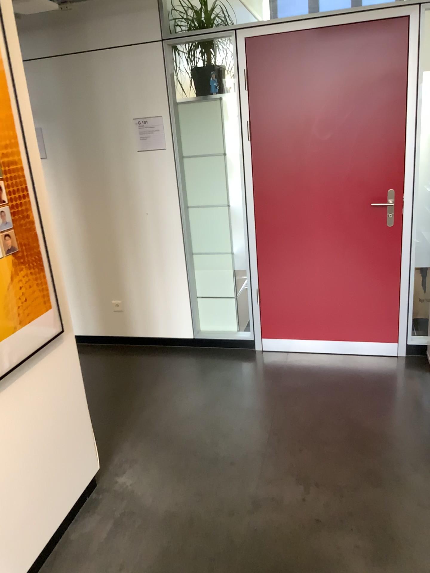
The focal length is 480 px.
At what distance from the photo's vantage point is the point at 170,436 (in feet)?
8.63

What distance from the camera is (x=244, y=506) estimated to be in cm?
211

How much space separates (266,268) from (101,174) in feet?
4.49

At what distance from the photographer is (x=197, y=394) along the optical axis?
9.98ft

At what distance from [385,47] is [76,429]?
8.66ft

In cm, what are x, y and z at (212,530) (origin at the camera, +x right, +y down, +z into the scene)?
(-1, 104, 199)

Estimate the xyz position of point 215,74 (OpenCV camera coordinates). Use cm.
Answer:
(1, -146, 338)

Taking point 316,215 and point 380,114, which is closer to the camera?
point 380,114

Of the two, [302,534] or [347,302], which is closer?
[302,534]

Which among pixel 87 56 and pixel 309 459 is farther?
pixel 87 56

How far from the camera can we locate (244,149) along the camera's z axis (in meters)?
3.13

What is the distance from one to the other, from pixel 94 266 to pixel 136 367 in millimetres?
865

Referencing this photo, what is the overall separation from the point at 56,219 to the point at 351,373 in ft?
7.84

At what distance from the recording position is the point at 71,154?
3.45 m

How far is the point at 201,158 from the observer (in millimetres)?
3342

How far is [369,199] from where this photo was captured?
9.98 feet

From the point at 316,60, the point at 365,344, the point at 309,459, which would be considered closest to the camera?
the point at 309,459

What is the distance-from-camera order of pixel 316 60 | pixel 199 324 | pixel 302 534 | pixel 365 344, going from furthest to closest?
pixel 199 324, pixel 365 344, pixel 316 60, pixel 302 534

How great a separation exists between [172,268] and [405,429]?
188 cm

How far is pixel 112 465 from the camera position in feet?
7.95

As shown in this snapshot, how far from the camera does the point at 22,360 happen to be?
1744 millimetres

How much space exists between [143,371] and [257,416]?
39.2 inches

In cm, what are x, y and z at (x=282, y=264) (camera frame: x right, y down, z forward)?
(47, -11, 331)
